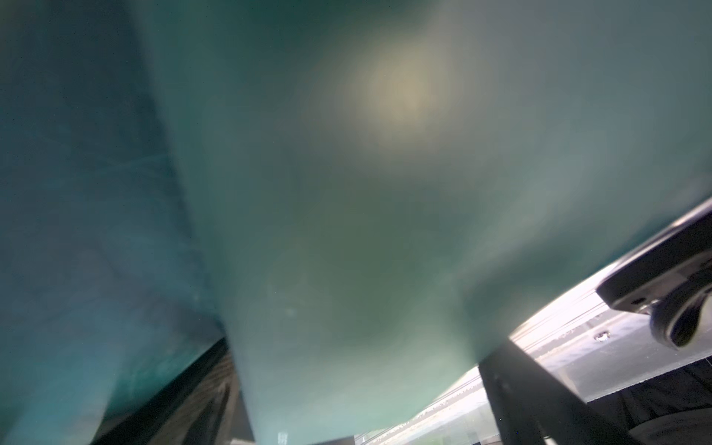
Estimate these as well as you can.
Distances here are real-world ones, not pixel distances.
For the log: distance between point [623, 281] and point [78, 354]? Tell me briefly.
223 millimeters or so.
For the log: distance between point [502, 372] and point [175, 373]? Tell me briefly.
122 millimeters or so.
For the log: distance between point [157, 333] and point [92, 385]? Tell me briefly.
44 millimeters or so.
